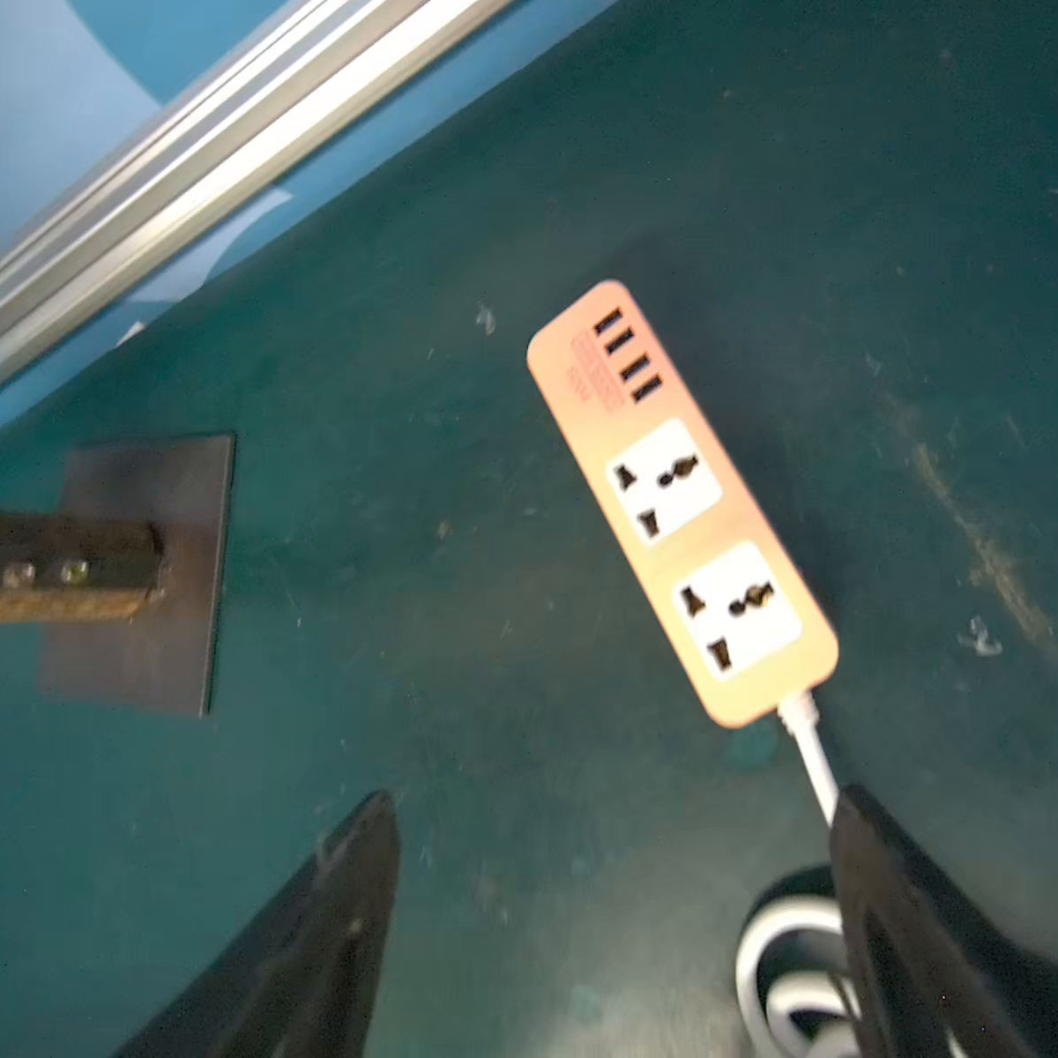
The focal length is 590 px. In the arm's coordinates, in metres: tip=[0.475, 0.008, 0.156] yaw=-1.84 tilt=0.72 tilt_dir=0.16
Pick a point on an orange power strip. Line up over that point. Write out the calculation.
Orange power strip: at (680, 504)
Going straight down, the gripper lands at: (732, 719)
Offset right in the image ≈ -0.017 m
Offset up in the image ≈ 0.069 m
Image right, in the arm's axes = (cos(yaw), sin(yaw)) = (cos(-1.84), sin(-1.84)) = (-0.266, -0.964)
Image up, in the arm's axes = (-sin(yaw), cos(yaw)) = (0.964, -0.266)
Move = offset right × image right + offset up × image up = -0.017 × (-0.266, -0.964) + 0.069 × (0.964, -0.266) = (0.071, -0.002) m
Target = tip + move = (0.475, 0.008) + (0.071, -0.002) = (0.546, 0.006) m
Length of the move = √(0.071² + (-0.002)²) = 0.071 m
Lined up before the move (within 0.02 m)? 0.071 ≥ 0.02, so no
